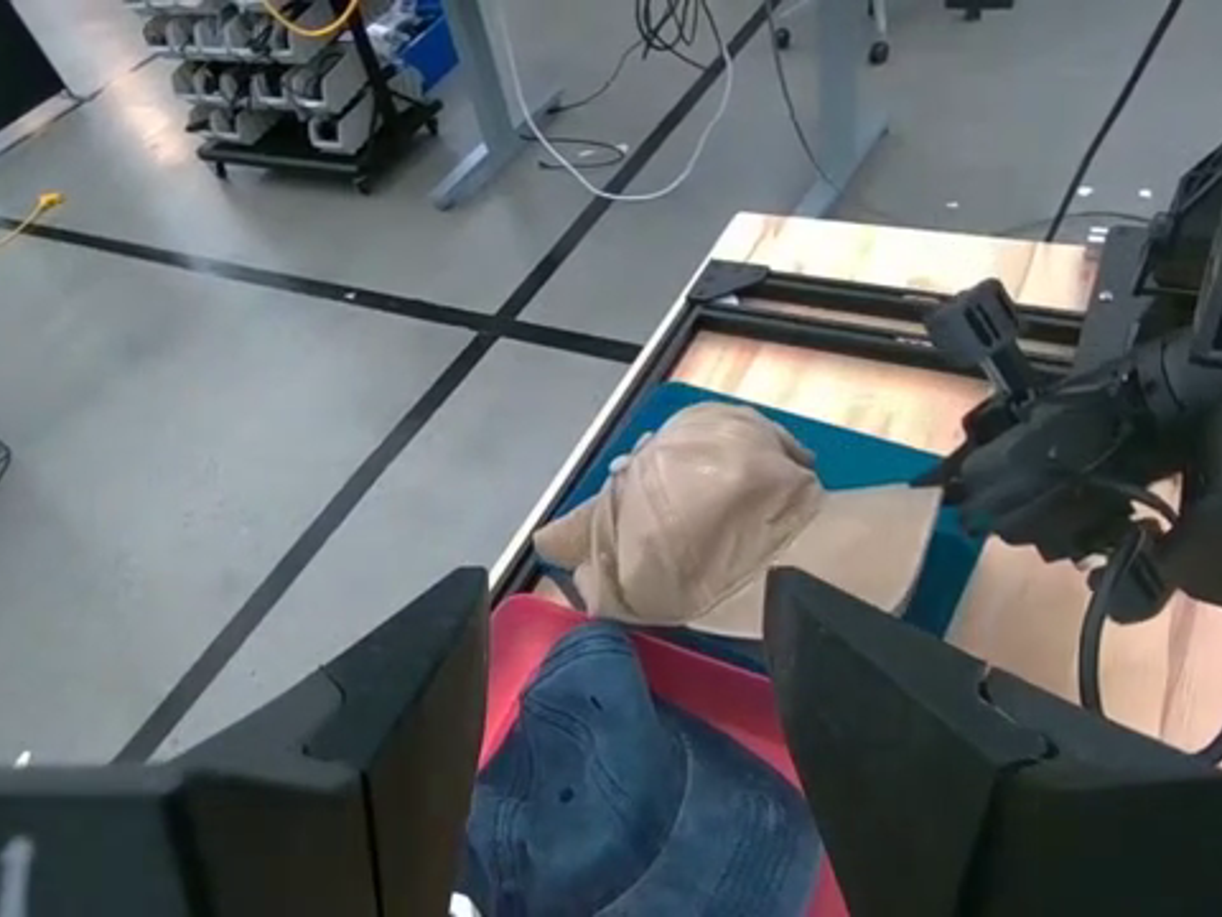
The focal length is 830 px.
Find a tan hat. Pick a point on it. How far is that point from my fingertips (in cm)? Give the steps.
Where the fingertips would meet: at (633, 610), depth ≈ 11.0 cm
Tan hat: at (711, 510), depth ≈ 46.3 cm
Ahead = object depth − fingertip depth = 46.3 − 11.0 = 35.3 cm
Right of the fingertips ≈ 7.7 cm
Down from the fingertips ≈ 0.6 cm
Distance = √(ahead² + right² + down²) = √(35.3² + 7.7² + 0.6²) = 36.1 cm
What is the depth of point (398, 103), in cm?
322.3
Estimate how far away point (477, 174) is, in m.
2.964
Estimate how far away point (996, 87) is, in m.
2.632
